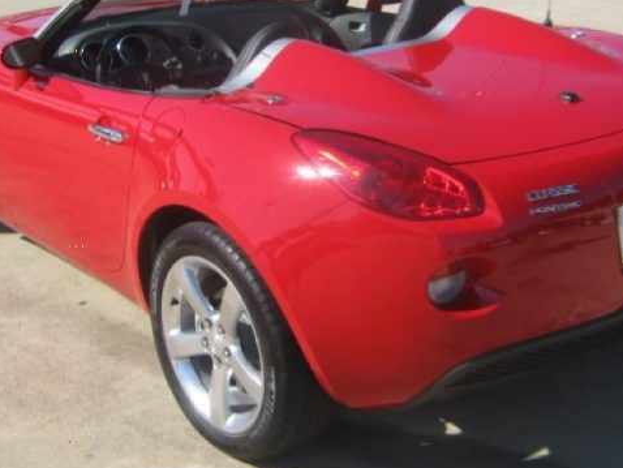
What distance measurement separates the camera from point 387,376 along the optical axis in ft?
10.3

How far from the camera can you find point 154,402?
13.1ft

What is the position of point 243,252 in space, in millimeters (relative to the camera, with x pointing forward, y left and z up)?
(3316, 191, -51)

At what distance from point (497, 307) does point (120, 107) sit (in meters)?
1.50

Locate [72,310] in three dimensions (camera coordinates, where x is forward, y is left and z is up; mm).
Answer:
(4725, 947, -303)

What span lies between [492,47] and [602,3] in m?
7.28

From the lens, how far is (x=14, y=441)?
3.79 m

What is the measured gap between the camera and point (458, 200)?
10.1 ft

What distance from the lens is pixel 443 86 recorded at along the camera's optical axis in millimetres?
3680

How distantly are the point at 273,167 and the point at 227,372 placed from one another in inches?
27.8

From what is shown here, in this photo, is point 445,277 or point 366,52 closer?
point 445,277

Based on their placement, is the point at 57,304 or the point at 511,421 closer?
the point at 511,421

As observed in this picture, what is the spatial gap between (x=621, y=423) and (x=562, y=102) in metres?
1.05

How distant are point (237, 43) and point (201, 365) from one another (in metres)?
1.45

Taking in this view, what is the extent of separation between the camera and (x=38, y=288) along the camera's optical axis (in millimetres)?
4944

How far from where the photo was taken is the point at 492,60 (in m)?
3.94

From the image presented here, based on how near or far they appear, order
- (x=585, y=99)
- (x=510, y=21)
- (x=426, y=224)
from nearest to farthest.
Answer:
(x=426, y=224)
(x=585, y=99)
(x=510, y=21)

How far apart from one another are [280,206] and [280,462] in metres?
0.87

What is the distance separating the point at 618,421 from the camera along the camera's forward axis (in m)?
3.80

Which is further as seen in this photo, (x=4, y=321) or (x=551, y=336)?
(x=4, y=321)

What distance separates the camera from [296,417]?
3.38m

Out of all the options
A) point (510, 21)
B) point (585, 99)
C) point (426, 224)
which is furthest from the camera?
point (510, 21)

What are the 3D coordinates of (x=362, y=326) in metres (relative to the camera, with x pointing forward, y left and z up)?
(3.11, -0.13, -0.24)
